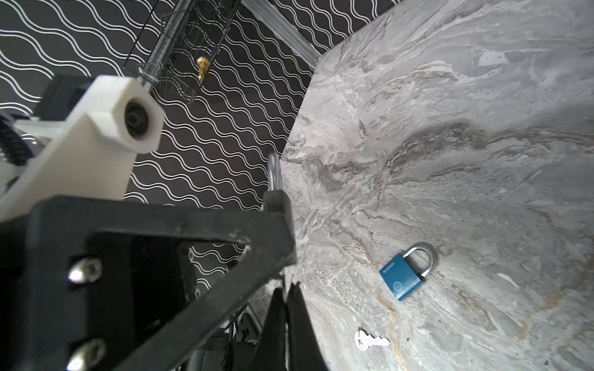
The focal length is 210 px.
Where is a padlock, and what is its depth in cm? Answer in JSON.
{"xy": [399, 273], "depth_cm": 24.1}
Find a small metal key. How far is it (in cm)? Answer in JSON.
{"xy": [366, 340], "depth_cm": 25.5}
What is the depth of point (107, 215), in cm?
6.7
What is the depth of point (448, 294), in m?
0.211
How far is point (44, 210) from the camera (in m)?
0.062
